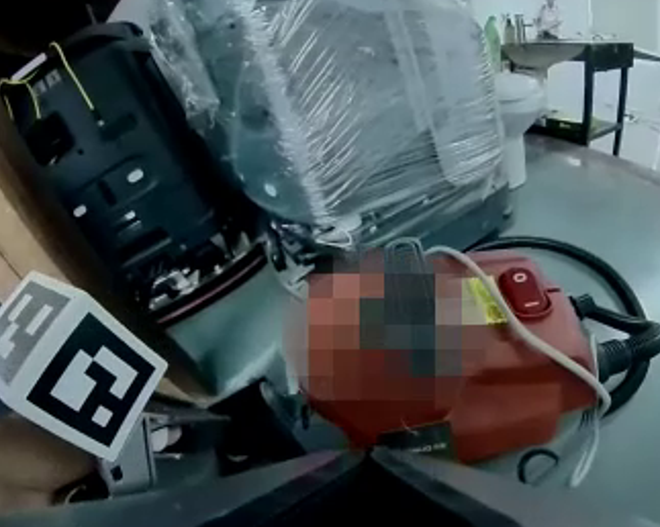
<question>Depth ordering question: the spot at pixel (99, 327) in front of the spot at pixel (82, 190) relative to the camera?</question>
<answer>yes</answer>
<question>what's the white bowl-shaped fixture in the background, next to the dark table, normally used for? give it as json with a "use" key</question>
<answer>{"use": "going to the bathroom"}</answer>
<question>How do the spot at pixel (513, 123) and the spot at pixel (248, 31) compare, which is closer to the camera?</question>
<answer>It looks like the spot at pixel (248, 31) is nearer.</answer>
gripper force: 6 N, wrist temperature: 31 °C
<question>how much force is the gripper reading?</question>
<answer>6 N</answer>
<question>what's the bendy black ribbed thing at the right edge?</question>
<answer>a flexible hose</answer>
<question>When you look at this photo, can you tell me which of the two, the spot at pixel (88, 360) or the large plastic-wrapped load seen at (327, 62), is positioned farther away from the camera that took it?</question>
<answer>Farther: the large plastic-wrapped load seen at (327, 62)</answer>
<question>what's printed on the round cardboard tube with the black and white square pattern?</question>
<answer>it's a cube, not a tube</answer>
